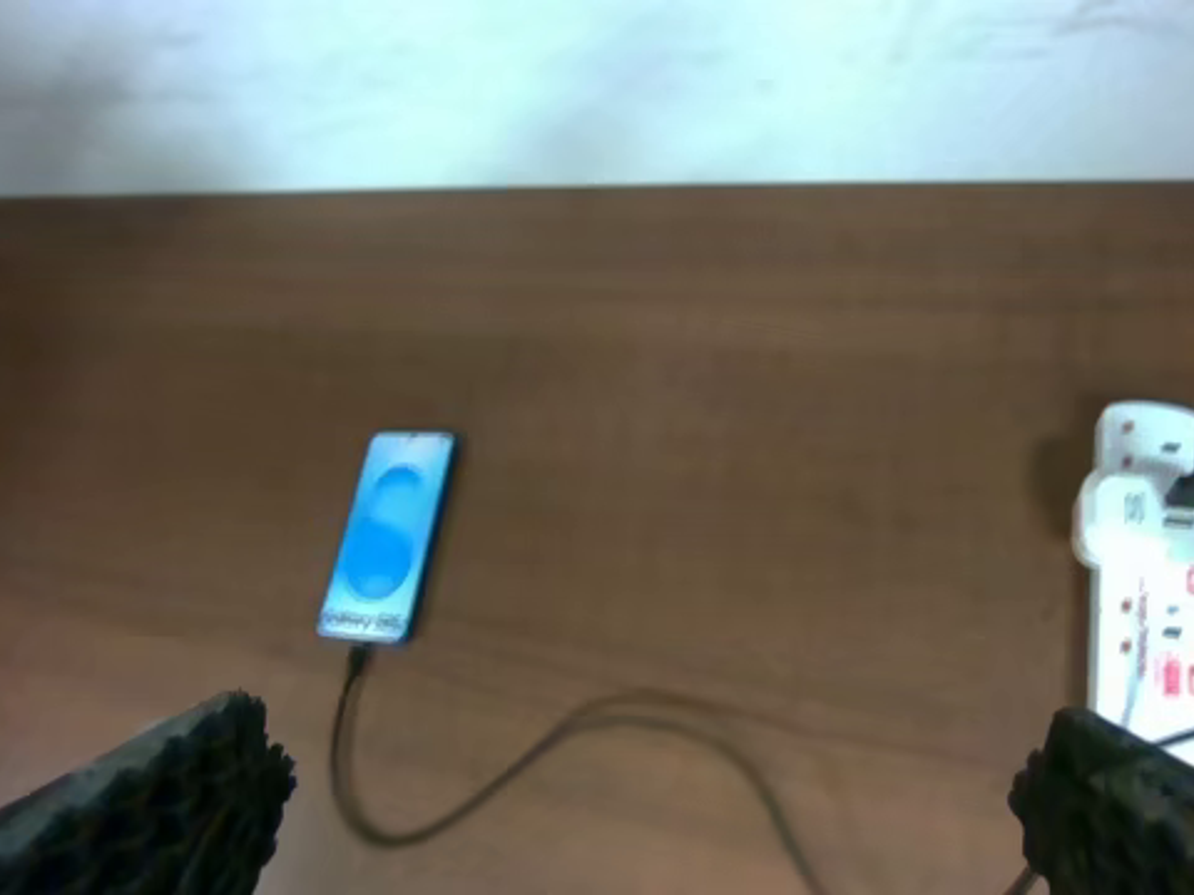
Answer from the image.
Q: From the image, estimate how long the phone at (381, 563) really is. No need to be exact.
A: 16 cm
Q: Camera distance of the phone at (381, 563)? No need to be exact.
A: 58 cm
